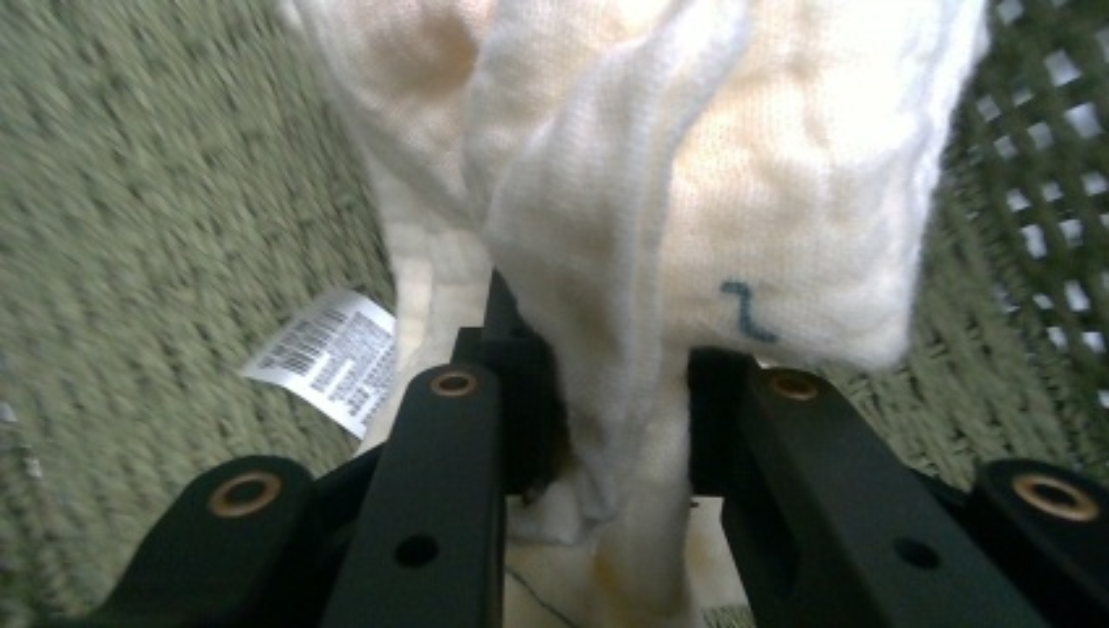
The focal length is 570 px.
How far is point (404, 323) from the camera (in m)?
0.124
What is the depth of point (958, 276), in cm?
14.8
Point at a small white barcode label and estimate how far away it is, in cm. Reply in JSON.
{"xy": [325, 357], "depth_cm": 14.2}
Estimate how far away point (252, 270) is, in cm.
14.2
